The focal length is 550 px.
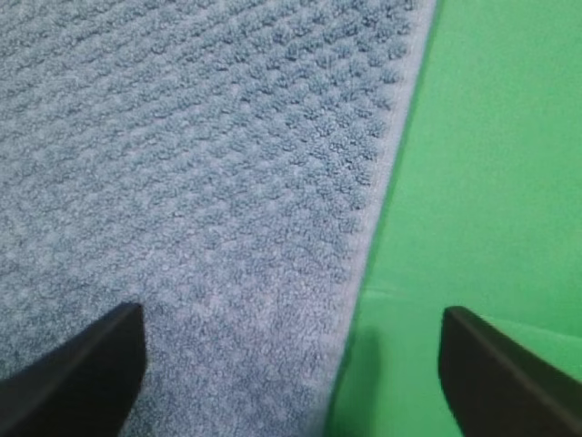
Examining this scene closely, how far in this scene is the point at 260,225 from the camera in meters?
0.176

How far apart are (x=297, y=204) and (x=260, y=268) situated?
24 millimetres

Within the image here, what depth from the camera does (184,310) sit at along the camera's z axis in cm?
17.9

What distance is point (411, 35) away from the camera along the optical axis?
171 millimetres

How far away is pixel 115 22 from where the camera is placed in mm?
177

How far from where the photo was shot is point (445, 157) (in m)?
0.173

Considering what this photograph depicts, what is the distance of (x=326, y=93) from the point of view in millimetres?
173

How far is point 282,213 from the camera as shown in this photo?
0.176m

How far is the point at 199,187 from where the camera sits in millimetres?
177

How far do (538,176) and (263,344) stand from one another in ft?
0.330

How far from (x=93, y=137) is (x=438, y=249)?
116 millimetres

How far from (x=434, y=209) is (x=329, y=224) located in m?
0.033

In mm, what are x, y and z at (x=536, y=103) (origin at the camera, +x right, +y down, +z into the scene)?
(78, -40, 171)

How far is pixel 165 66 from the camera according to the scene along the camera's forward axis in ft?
0.579

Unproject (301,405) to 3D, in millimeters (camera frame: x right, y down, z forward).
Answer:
(7, 56, 180)

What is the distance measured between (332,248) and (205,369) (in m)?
0.057

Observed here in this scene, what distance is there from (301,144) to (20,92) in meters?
0.092

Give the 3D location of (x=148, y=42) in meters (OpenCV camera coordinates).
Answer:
(-0.042, -0.061, 0.176)
